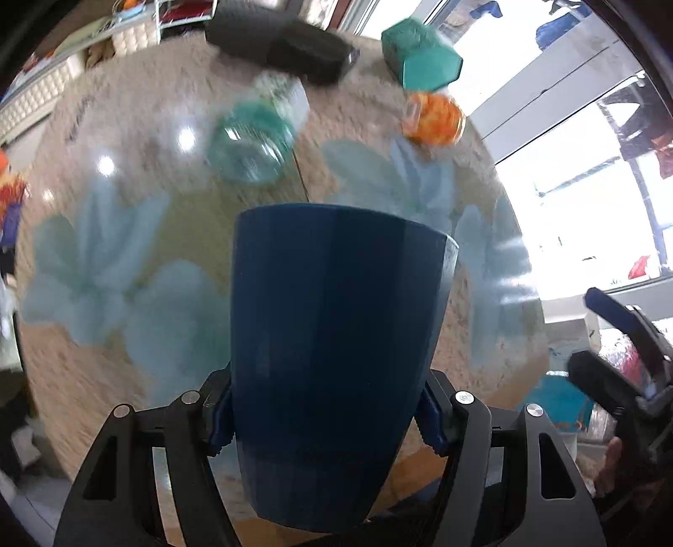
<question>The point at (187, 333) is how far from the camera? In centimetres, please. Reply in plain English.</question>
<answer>The point at (187, 333) appears at a camera distance of 16.7 cm.</answer>
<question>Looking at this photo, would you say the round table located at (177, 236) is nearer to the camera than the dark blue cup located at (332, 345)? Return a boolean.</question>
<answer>False</answer>
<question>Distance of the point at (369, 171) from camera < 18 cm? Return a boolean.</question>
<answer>False</answer>
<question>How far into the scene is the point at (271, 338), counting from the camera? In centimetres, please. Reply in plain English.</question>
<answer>The point at (271, 338) lies at roughly 5.7 cm from the camera.</answer>
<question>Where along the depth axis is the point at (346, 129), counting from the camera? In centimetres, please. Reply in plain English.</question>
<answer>The distance between the lens and the point at (346, 129) is 24.3 cm.</answer>
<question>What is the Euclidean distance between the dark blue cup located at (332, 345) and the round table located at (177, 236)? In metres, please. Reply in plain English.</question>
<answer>Taking depth into account, the dark blue cup located at (332, 345) and the round table located at (177, 236) are 0.178 m apart.</answer>
